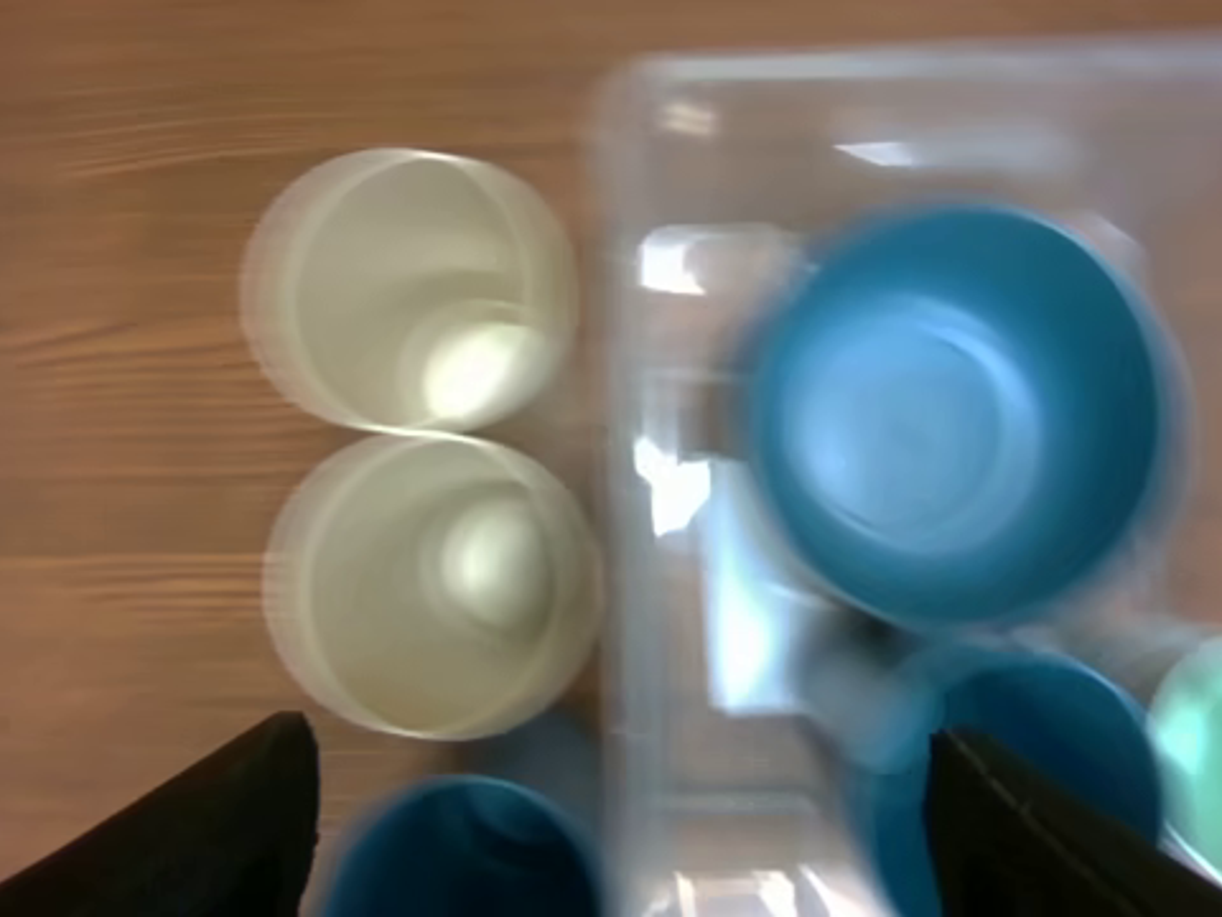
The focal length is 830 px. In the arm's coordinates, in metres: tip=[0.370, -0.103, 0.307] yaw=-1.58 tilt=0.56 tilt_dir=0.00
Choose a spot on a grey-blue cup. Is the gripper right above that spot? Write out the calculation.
Grey-blue cup: at (963, 403)
Where the gripper would land: (630, 598)
Error right in the picture ≈ 0.151 m
Error up in the picture ≈ 0.090 m
Picture right, in the arm's axes = (cos(yaw), sin(yaw)) = (cos(-1.58), sin(-1.58)) = (-0.009, -1.000)
Picture up, in the arm's axes = (-sin(yaw), cos(yaw)) = (1.000, -0.009)
Move = error right × picture right + error up × picture up = 0.151 × (-0.009, -1.000) + 0.090 × (1.000, -0.009) = (0.089, -0.152) m
Goal = tip + move = (0.370, -0.103) + (0.089, -0.152) = (0.459, -0.255) m
Length of the move = √(0.089² + (-0.152)²) = 0.176 m
Lined up (within 0.02 m)? 0.176 ≥ 0.02, so no
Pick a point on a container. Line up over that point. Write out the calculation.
Container: at (1213, 149)
Where the gripper would land: (630, 598)
Error right in the picture ≈ 0.242 m
Error up in the picture ≈ 0.191 m
Picture right, in the arm's axes = (cos(yaw), sin(yaw)) = (cos(-1.58), sin(-1.58)) = (-0.009, -1.000)
Picture up, in the arm's axes = (-sin(yaw), cos(yaw)) = (1.000, -0.009)
Move = error right × picture right + error up × picture up = 0.242 × (-0.009, -1.000) + 0.191 × (1.000, -0.009) = (0.189, -0.244) m
Goal = tip + move = (0.370, -0.103) + (0.189, -0.244) = (0.559, -0.347) m
Length of the move = √(0.189² + (-0.244)²) = 0.309 m
Lined up already (within 0.02 m)? 0.309 ≥ 0.02, so no
